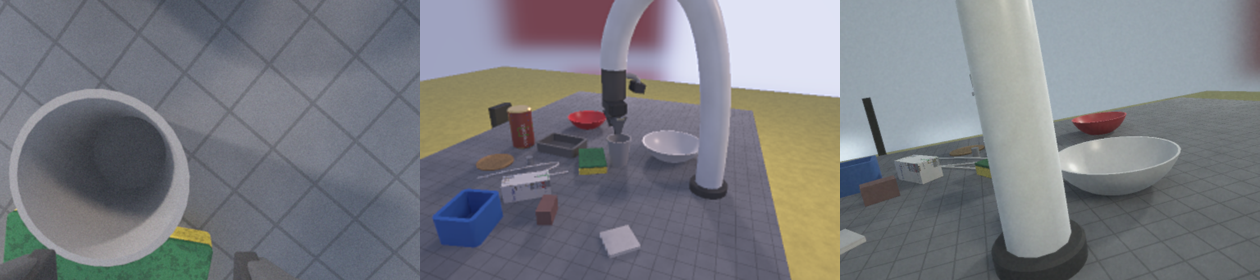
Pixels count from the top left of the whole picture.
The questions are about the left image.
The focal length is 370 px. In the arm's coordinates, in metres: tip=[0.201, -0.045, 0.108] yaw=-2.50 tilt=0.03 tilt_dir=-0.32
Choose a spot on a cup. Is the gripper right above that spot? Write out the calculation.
Cup: at (99, 177)
Spot straight below the gripper: (157, 224)
Offset right in the image ≈ -0.037 m
Offset up in the image ≈ 0.006 m
Image right, in the arm's axes = (cos(yaw), sin(yaw)) = (cos(-2.50), sin(-2.50)) = (-0.801, -0.598)
Image up, in the arm's axes = (-sin(yaw), cos(yaw)) = (0.598, -0.801)
Move = offset right × image right + offset up × image up = -0.037 × (-0.801, -0.598) + 0.006 × (0.598, -0.801) = (0.033, 0.017) m
Goal = tip + move = (0.201, -0.045) + (0.033, 0.017) = (0.234, -0.028) m
Length of the move = √(0.033² + 0.017²) = 0.037 m
Lined up (within 0.02 m)? 0.037 ≥ 0.02, so no
